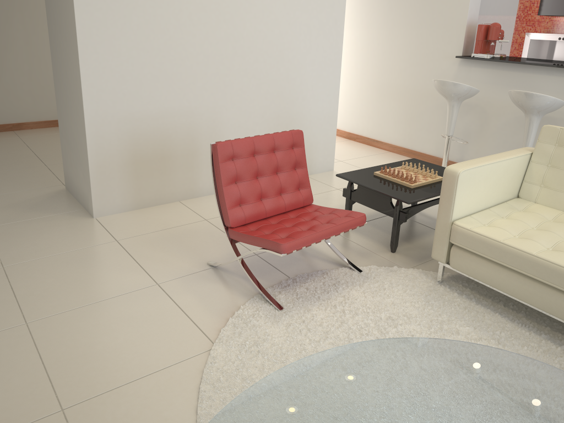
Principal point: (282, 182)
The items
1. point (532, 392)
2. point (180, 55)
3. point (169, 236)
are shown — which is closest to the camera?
point (532, 392)

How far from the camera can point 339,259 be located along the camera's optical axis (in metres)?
3.24

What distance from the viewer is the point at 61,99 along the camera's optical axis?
12.9 feet

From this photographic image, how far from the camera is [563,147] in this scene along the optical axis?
9.93ft

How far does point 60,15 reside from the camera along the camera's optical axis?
356cm

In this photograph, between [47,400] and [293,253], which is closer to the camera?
[47,400]

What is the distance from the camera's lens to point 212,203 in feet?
13.6

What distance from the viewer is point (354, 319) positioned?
8.50 ft

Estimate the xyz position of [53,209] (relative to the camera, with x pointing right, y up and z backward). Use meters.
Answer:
(-1.81, -0.21, -3.88)

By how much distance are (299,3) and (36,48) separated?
12.5 ft

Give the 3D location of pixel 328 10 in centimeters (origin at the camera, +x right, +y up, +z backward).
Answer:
(43, 160, -455)

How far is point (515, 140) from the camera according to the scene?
15.6 ft

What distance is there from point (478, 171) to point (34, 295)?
8.55 feet

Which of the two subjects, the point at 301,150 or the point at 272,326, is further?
the point at 301,150

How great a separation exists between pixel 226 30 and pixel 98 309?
7.94 ft

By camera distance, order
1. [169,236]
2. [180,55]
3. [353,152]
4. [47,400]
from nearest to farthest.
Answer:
1. [47,400]
2. [169,236]
3. [180,55]
4. [353,152]

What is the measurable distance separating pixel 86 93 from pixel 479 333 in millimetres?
2937

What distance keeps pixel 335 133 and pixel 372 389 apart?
3703 mm

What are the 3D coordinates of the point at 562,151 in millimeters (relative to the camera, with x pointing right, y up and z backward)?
(1740, 195, -3024)

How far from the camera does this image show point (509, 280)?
101 inches

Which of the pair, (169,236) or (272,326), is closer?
(272,326)

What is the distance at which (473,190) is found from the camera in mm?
2854

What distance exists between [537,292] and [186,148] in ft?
9.04
